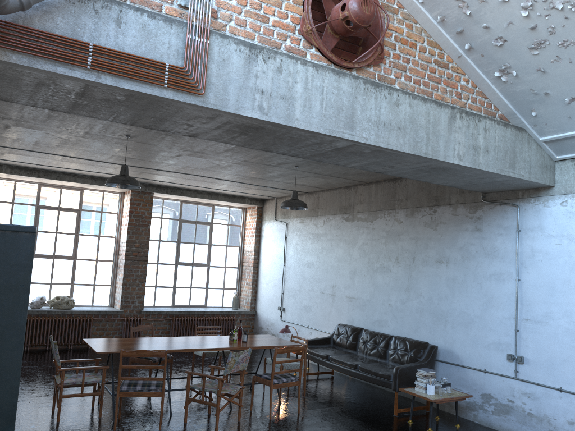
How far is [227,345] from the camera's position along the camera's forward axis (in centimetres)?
741

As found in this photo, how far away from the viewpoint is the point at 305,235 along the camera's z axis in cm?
1183

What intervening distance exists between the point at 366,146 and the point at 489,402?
4.53 m

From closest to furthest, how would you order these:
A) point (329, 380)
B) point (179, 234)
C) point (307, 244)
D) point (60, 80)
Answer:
point (60, 80)
point (329, 380)
point (307, 244)
point (179, 234)

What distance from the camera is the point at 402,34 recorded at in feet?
18.1

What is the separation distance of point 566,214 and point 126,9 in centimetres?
581

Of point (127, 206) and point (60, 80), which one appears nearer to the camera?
point (60, 80)

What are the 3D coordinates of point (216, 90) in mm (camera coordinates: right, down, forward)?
(-599, -1059, 4202)

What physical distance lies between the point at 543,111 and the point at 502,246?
6.96 ft

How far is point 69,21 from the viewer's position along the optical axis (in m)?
3.62

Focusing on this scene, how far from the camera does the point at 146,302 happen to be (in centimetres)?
1285

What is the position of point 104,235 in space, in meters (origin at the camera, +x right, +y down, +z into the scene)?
(-4.56, 0.50, 12.40)

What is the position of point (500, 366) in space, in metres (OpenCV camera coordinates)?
(3.05, 2.16, 7.12)

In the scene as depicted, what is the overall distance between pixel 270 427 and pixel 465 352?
127 inches

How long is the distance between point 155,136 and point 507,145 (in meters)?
4.82

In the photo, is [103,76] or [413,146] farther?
[413,146]

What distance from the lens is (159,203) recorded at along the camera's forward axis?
43.2ft

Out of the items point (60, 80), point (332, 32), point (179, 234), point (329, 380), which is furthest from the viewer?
point (179, 234)

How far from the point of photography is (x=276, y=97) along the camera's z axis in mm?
4504

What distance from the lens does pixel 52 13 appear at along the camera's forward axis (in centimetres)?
357

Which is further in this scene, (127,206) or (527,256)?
(127,206)

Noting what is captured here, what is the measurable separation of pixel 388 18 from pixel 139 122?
2.71 meters

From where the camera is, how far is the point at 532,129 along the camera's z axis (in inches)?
252
